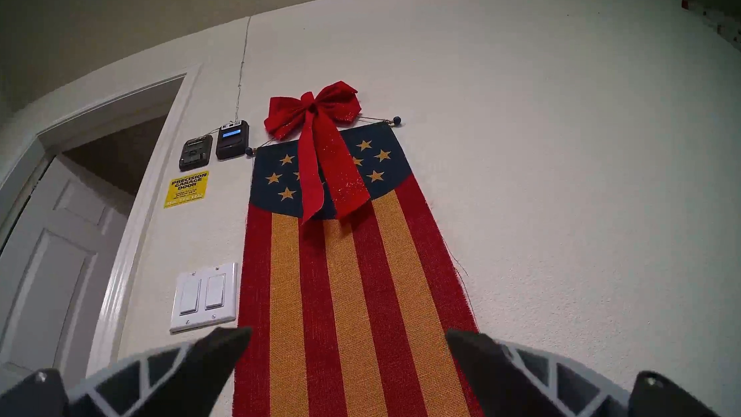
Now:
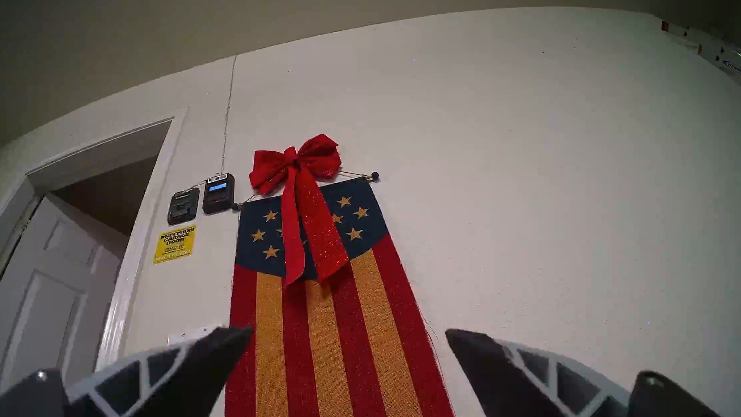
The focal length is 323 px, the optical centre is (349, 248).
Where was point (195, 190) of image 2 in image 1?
[208, 137]
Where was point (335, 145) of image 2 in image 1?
[354, 91]
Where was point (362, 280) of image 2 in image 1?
[384, 219]
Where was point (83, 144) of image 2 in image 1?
[95, 103]
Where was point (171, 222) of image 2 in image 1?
[183, 168]
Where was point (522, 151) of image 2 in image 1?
[551, 101]
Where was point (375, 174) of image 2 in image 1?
[397, 119]
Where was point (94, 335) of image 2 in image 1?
[104, 295]
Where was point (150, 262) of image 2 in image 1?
[160, 206]
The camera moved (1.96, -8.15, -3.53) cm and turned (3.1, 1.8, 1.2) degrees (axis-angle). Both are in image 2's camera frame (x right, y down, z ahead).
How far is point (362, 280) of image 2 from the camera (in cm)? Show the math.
Match in image 1: (384, 219)
Lens distortion: small
With the camera's turn undone = (384, 219) rotated by (-3.1, -1.8, -1.2) degrees = (373, 236)
Parallax in y = 236 - 280 = -44 px
Pixels from centre = 236 - 248 = -12 px
Depth = (focal length * move down - pixels from centre * move ahead) / parallax = (323 * (-8.15) - (-12) * (-3.53)) / (-44) = (-2632.45 - 42.36) / (-44) = -2674.81 / (-44) = 60.8 cm
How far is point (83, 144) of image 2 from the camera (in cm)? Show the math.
Match in image 1: (95, 103)
Lens distortion: too large to triangulate
Estimated depth ~ 125.2 cm
